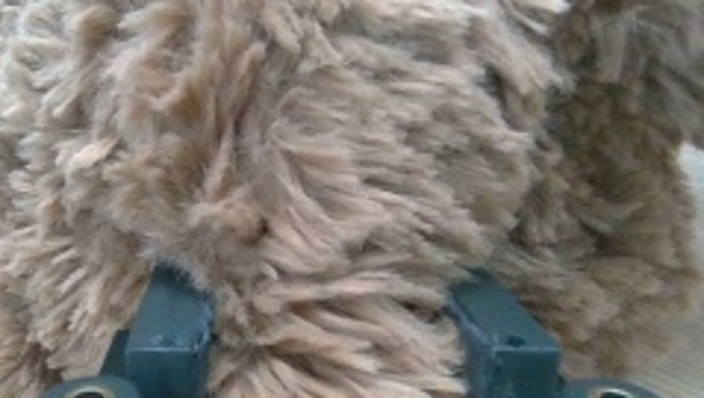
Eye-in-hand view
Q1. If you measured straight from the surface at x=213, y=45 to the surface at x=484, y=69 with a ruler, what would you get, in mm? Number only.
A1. 34

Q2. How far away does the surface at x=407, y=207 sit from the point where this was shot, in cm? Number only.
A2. 8.2

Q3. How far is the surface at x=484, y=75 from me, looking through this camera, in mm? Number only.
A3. 86

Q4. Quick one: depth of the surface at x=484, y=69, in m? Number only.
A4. 0.086

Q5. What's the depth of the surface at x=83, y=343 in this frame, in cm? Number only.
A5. 8.6

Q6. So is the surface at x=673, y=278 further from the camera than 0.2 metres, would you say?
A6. no

